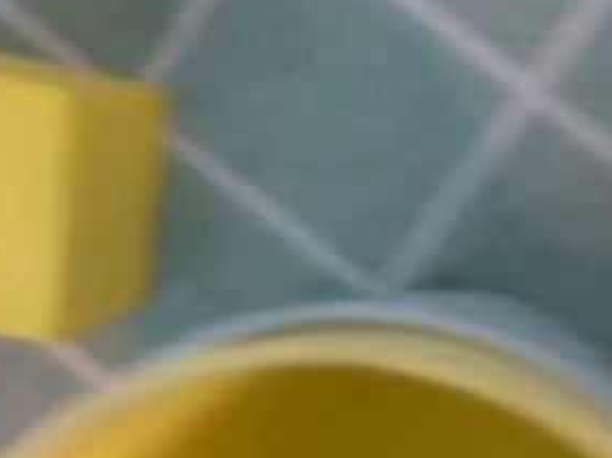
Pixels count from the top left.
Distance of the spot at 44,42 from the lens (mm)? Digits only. 201
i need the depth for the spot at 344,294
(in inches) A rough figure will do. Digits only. 8
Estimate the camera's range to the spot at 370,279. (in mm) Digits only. 193
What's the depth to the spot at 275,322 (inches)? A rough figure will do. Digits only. 8
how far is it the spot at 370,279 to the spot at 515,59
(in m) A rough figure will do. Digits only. 0.04
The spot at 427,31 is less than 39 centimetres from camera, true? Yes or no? Yes
